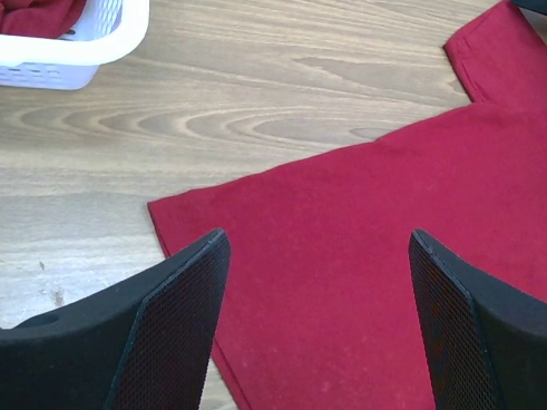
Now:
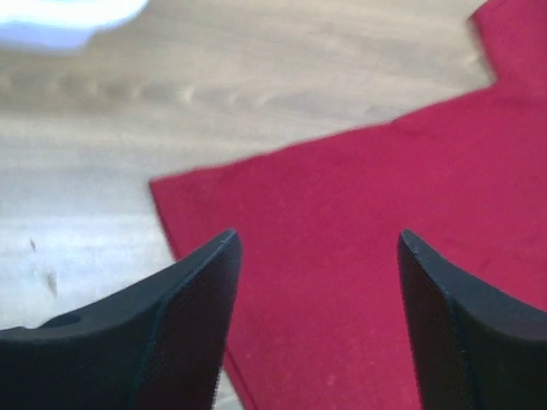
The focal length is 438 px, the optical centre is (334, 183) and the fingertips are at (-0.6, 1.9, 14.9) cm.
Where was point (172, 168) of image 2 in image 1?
[170, 191]
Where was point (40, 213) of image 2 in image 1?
[49, 237]
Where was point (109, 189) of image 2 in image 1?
[111, 213]
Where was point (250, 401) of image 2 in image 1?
[247, 408]
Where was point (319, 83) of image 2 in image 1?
[304, 108]
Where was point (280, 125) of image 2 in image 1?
[269, 148]
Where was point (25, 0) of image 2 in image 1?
[35, 45]
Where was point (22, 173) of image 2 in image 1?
[32, 202]
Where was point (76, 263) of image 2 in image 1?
[81, 281]
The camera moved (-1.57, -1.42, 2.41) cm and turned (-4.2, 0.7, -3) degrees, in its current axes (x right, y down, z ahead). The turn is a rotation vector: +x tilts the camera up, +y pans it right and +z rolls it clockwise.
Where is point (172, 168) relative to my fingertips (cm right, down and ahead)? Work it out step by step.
Match in image 1: (170, 191)
Lens distortion: small
Without the rotation = (170, 191) rotated by (4.2, -0.7, 3) degrees = (164, 150)
Disparity in y = 150 - 168 = -18 px
Pixels from centre = 150 - 183 = -33 px
Depth = (focal length * move down - pixels from centre * move ahead) / disparity = (438 * (-1.42) - (-33) * 2.41) / (-18) = (-621.96 - (-79.53)) / (-18) = -542.43 / (-18) = 30.1 cm
Right of the camera = (x - centre x) * depth / focal length = (172 - 334) * 30.1 / 438 = -11.1 cm
Down from the camera = (y - centre y) * depth / focal length = (168 - 183) * 30.1 / 438 = -1.0 cm
From the fingertips = (right, down, depth) - fingertips = (-11.1, -1.0, 30.1) - (-0.6, 1.9, 14.9) = (-10.5, -2.9, 15.2) cm
Would closing now pinch that exact spot? no
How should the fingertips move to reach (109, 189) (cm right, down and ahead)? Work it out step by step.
Match in image 1: (111, 213)
Lens distortion: small
Without the rotation = (111, 213) rotated by (4.2, -0.7, 3) degrees = (104, 169)
Disparity in y = 169 - 189 = -20 px
Pixels from centre = 169 - 183 = -14 px
Depth = (focal length * move down - pixels from centre * move ahead) / disparity = (438 * (-1.42) - (-14) * 2.41) / (-20) = (-621.96 - (-33.74)) / (-20) = -588.22 / (-20) = 29.4 cm
Right of the camera: about -15.3 cm
Down from the camera: about 0.4 cm
From the fingertips = (right, down, depth) - fingertips = (-15.3, 0.4, 29.4) - (-0.6, 1.9, 14.9) = (-14.7, -1.5, 14.5) cm
Would closing now pinch that exact spot? no
